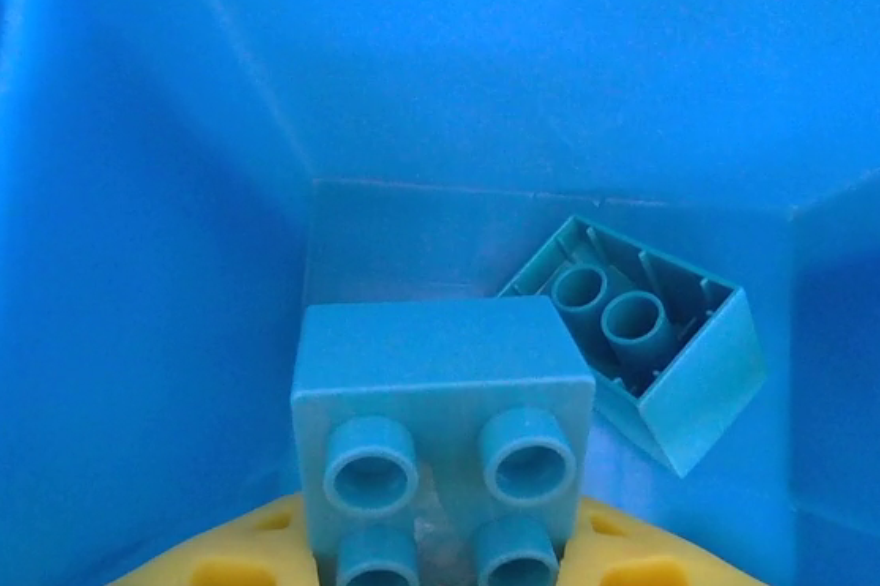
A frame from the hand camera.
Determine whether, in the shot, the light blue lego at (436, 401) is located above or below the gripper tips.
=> above
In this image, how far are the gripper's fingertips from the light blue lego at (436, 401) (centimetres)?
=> about 3.6 centimetres
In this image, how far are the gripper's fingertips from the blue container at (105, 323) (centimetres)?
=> about 5.5 centimetres
